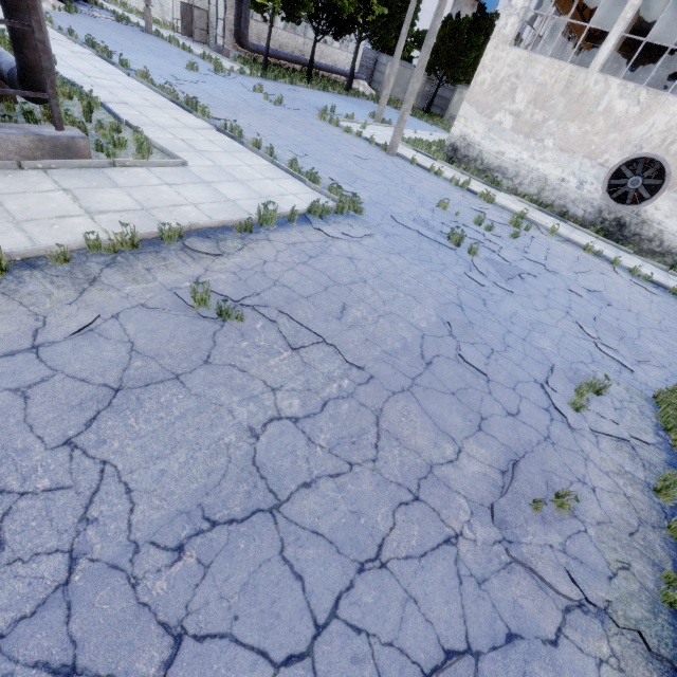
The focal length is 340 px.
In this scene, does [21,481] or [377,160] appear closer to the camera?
[21,481]

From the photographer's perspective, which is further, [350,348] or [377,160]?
[377,160]

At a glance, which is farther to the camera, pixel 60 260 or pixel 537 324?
pixel 537 324

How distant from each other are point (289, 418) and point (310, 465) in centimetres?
64

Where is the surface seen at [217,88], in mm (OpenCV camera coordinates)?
(-6183, -12772, 17281)

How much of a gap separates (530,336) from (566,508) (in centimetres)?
385

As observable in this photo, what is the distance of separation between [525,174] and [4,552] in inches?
843

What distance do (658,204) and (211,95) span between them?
20446 millimetres

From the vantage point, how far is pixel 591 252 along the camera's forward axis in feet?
44.7

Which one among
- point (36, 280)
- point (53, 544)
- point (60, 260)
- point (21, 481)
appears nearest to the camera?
point (53, 544)

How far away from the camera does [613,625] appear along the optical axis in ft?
11.0

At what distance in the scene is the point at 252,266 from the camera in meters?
6.26

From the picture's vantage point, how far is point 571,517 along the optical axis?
4.12m

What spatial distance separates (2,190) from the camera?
19.2 ft

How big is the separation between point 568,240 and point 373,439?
14.3 m

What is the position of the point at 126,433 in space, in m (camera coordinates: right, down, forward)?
(-2.14, 0.96, 3.42)

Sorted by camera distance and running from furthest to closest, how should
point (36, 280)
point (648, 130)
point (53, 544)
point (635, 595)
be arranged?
point (648, 130) > point (36, 280) > point (635, 595) > point (53, 544)

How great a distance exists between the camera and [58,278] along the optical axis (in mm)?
4707

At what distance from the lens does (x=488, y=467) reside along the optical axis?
435 centimetres

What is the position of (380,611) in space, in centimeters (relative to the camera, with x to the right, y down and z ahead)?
(36, 234, 290)

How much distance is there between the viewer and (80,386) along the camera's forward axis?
144 inches

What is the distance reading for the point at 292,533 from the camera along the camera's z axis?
124 inches

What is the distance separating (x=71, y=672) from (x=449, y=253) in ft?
32.0
